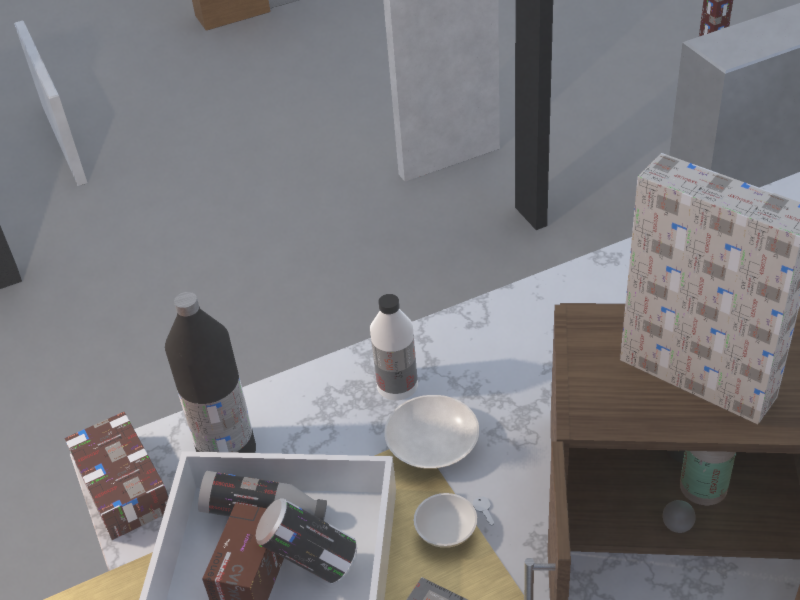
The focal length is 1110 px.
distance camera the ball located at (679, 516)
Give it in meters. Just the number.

1.46

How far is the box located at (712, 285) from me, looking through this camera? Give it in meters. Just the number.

1.25

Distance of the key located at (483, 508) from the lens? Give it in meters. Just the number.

1.56

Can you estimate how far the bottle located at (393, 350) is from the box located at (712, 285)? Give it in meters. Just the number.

0.54

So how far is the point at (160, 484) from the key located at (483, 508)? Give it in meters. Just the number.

0.45

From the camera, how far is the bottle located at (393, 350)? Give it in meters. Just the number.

1.64

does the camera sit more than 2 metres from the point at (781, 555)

no

